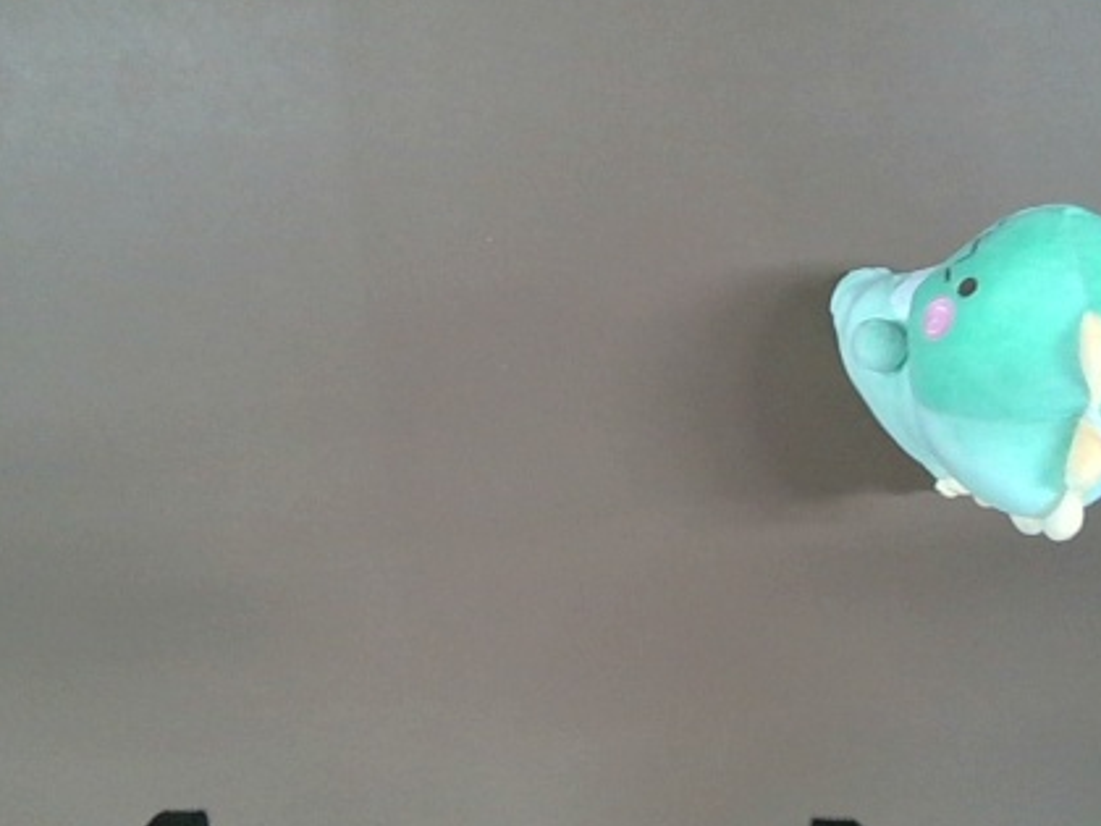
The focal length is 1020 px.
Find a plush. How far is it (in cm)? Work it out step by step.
Pixel: (1018, 363)
Opposite edges: (976, 239), (1079, 527)
Apparent size = √((1079 − 976)² + (527 − 239)²) = 306 px
Real size ≈ 11.9 cm
Distance = focal length × real size ÷ apparent size = 1020 × 11.9 ÷ 306 = 39.7 cm
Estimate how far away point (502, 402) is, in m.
0.57
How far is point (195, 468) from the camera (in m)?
0.59
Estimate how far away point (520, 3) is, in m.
0.51
